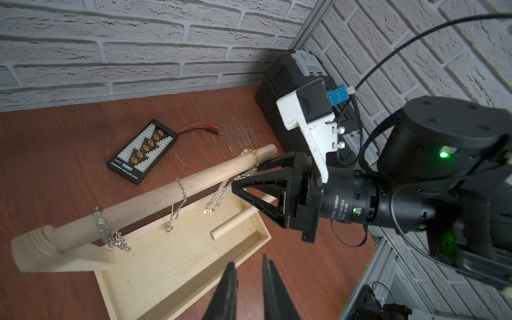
distance left right from fingers to the stand seen at 155,195?
(a) 84 mm to the right
(b) 84 mm to the left
b
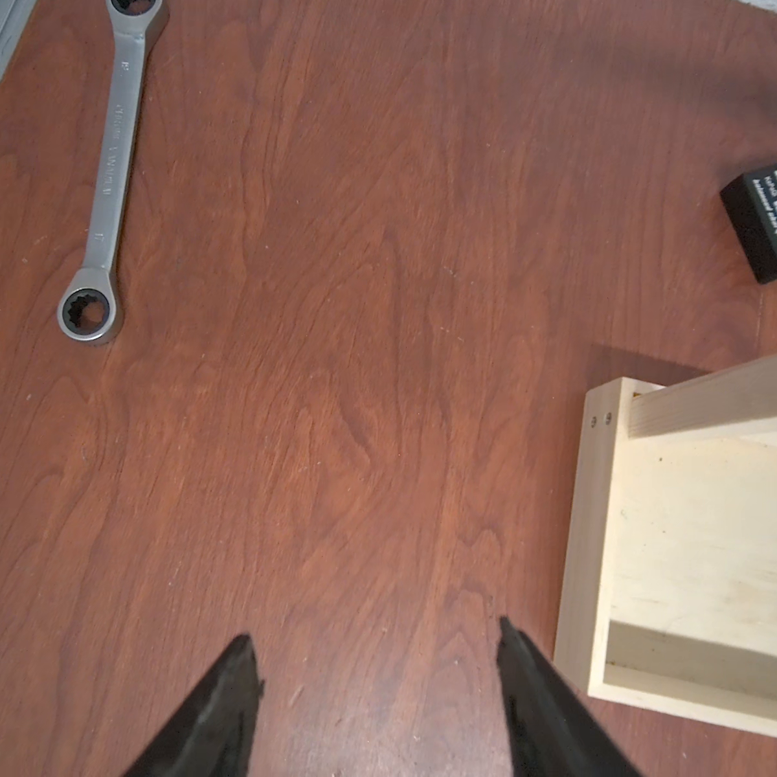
distance left right from fingers to the steel wrench seen at 107,174?
(a) 171 mm to the left
(b) 171 mm to the right
a
